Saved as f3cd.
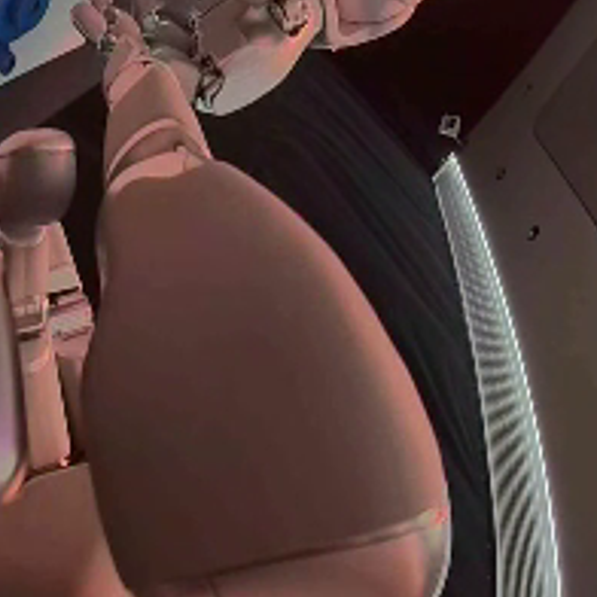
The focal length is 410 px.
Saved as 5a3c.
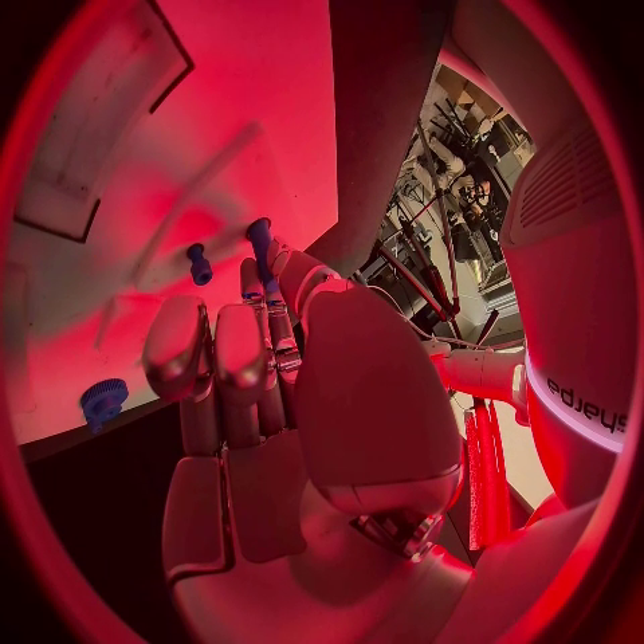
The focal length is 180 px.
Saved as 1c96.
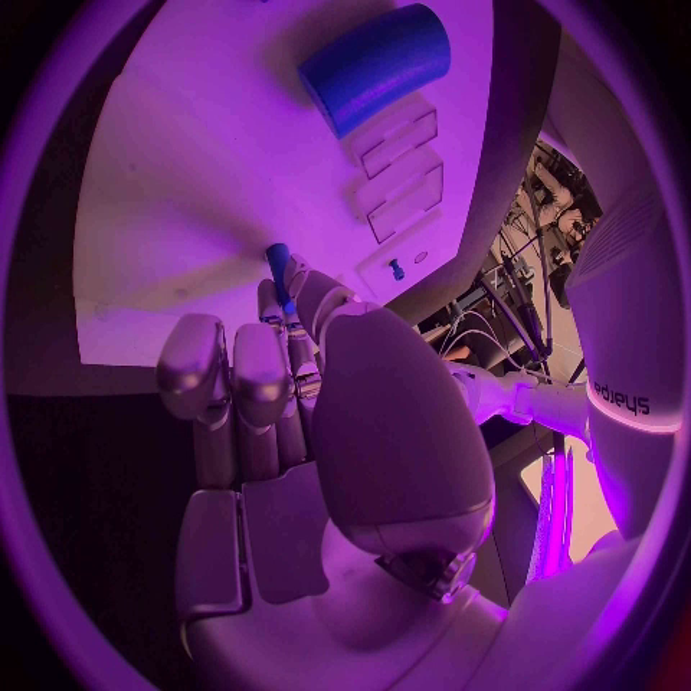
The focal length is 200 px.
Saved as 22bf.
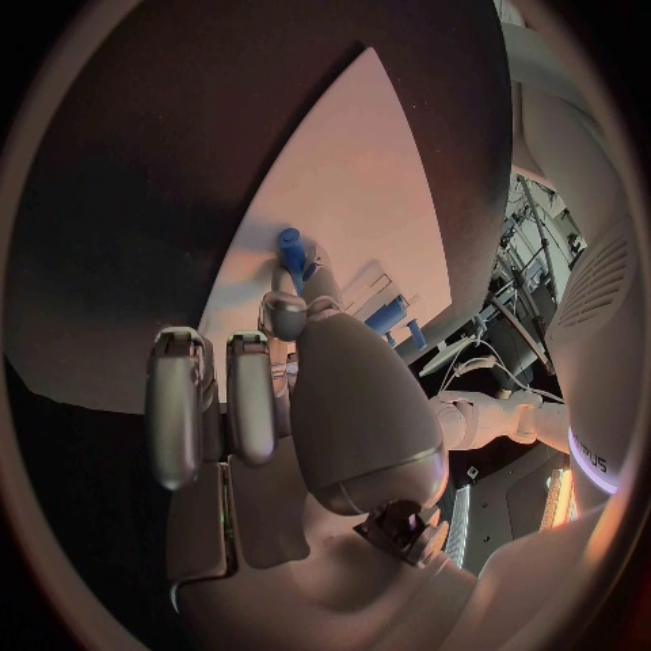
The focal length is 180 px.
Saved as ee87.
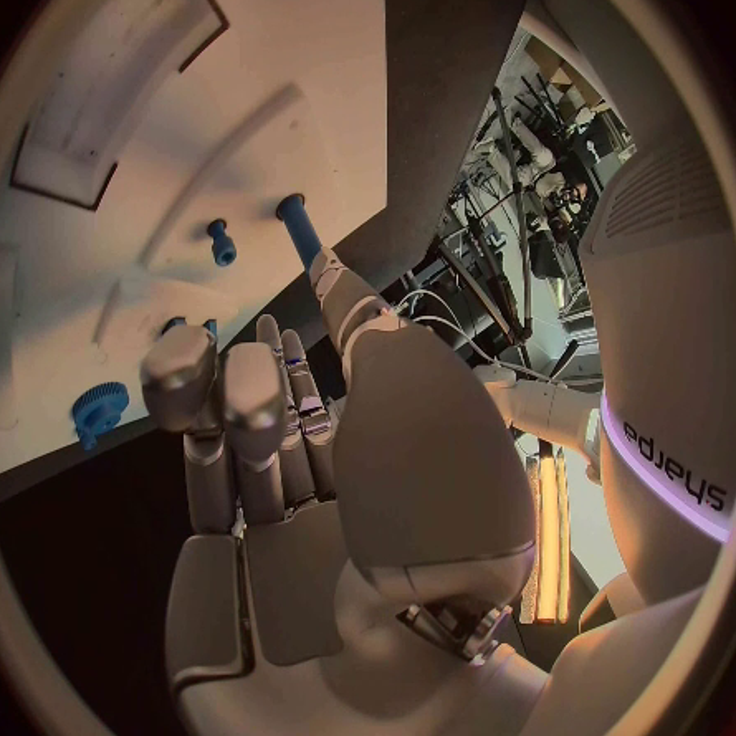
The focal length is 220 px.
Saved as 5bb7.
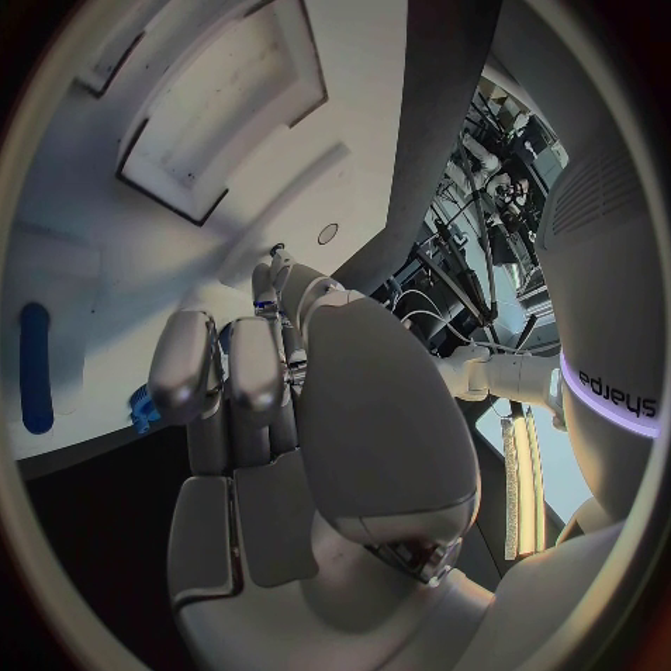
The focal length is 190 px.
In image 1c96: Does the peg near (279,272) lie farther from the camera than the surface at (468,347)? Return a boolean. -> false
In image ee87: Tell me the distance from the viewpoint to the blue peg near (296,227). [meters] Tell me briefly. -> Roughly 0.12 metres from the viewpoint.
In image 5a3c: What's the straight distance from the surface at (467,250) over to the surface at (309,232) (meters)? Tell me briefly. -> About 3.14 metres, straight-line.
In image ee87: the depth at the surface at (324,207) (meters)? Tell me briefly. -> Somewhere near 0.16 metres.
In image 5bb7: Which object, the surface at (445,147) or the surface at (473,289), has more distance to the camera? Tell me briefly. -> Farther: the surface at (473,289)
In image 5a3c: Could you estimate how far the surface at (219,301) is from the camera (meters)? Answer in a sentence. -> It's 0.18 metres away.
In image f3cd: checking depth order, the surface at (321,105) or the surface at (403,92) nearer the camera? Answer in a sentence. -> That's the surface at (321,105).
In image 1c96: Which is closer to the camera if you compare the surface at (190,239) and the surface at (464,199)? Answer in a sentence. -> The surface at (190,239) is closest.
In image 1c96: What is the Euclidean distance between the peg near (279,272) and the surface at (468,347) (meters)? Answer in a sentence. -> I'd say 1.86 metres.
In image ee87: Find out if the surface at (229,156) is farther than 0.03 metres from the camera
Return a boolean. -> true
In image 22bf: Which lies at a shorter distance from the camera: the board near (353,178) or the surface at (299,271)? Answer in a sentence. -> It looks like the board near (353,178) is nearer.
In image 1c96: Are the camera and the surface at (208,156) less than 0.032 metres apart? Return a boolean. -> false
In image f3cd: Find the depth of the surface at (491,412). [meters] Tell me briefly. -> Looks like 1.97 metres.
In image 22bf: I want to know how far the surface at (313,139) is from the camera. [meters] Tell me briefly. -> Estimated at 0.07 metres.
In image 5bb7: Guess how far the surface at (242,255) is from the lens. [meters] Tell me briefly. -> 0.11 metres, roughly.
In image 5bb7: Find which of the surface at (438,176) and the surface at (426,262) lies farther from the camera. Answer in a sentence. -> It would be the surface at (426,262).
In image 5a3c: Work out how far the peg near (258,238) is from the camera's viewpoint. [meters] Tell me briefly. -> Somewhere near 0.12 metres.
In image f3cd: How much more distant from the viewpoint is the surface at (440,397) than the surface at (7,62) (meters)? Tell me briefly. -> Looks like 1.49 metres.
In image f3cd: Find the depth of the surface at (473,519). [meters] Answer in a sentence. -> I'd say 1.52 metres.
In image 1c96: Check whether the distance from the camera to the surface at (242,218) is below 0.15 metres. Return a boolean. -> true
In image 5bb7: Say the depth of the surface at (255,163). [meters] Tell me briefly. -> 0.07 metres.
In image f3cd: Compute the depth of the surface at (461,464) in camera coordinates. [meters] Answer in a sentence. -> It's roughly 1.61 metres from the lens.
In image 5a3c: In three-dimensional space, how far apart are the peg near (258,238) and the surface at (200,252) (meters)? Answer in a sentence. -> I'd say 0.04 metres.
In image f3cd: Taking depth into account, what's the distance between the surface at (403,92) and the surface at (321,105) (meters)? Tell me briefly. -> About 1.10 metres apart.
